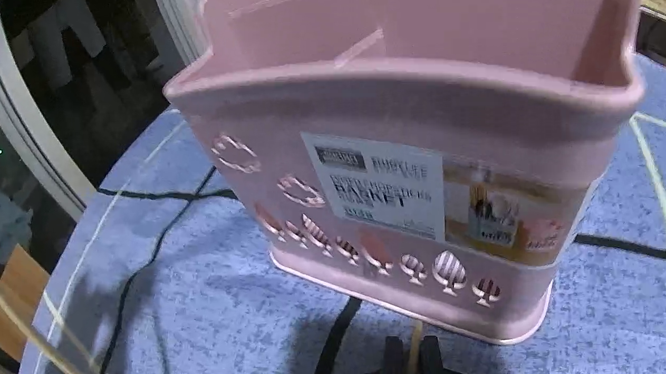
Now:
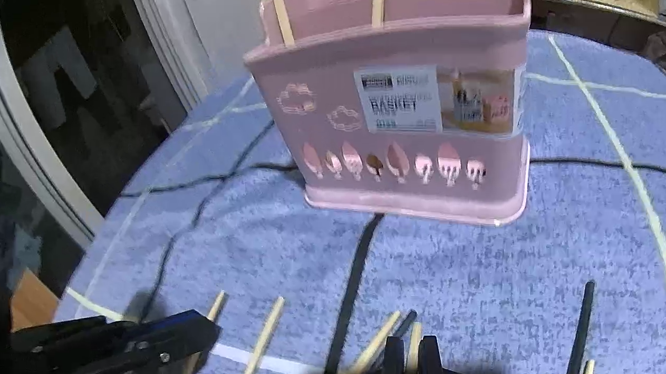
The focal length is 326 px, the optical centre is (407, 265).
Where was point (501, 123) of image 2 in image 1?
[539, 253]
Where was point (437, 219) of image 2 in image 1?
[428, 323]
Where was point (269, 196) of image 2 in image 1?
[228, 245]
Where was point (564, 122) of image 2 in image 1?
[609, 176]
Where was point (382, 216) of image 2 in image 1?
[358, 306]
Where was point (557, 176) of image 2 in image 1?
[592, 269]
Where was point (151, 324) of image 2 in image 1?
moved
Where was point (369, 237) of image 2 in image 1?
[337, 339]
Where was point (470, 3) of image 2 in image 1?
[520, 14]
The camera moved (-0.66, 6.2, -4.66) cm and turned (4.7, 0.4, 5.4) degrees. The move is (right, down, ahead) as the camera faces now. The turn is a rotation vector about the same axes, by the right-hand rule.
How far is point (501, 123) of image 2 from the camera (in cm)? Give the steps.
Match in image 1: (539, 253)
Lens distortion: too large to triangulate
Depth ≈ 12.8 cm
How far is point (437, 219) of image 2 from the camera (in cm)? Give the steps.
Match in image 1: (428, 323)
Lens distortion: small
Corrected for the turn = (428, 323) rotated by (-4.7, -0.4, -5.4) degrees = (433, 349)
Shift in y = 349 - 219 = 130 px
Pixels from centre = 349 - 265 = 84 px
Depth = (focal length * move down - pixels from centre * move ahead) / shift = (326 * 6.2 - 84 * (-4.66)) / 130 = (2021.2 - (-391.44)) / 130 = 2412.64 / 130 = 18.6 cm
